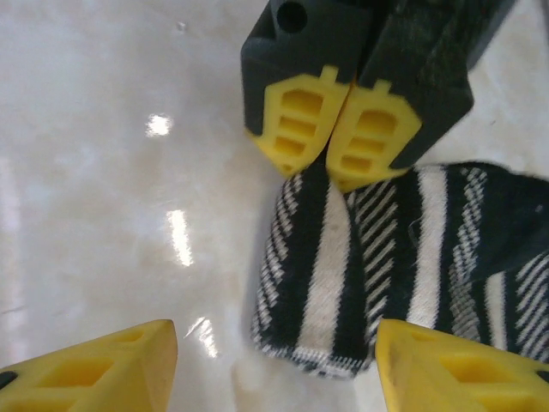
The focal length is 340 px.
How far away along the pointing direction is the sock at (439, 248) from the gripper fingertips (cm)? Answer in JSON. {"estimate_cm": 4.6}
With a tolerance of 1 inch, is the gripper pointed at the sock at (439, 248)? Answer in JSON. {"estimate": false}
